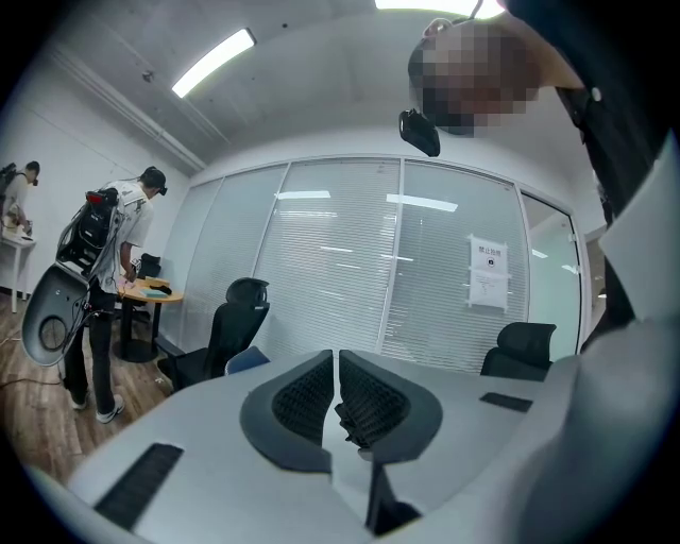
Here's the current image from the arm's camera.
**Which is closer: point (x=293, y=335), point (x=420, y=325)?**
point (x=420, y=325)

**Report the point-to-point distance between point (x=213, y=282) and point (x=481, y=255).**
212.4 centimeters

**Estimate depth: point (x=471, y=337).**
75.3 centimeters

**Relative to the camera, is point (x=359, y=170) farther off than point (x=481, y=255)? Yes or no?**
yes

